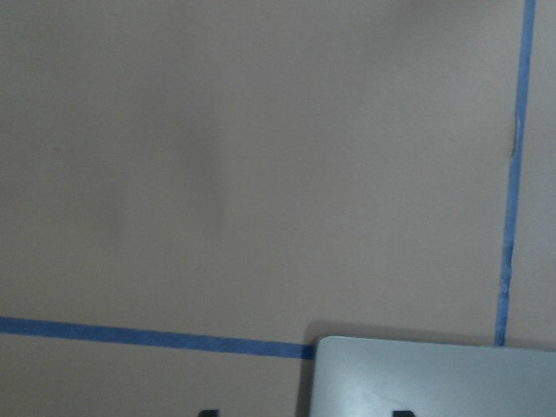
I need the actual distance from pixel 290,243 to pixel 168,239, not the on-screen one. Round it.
3 inches
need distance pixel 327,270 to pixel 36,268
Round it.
7 inches
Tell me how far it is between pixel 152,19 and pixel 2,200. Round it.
6 inches
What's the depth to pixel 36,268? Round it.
10 inches
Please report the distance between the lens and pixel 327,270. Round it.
11 inches
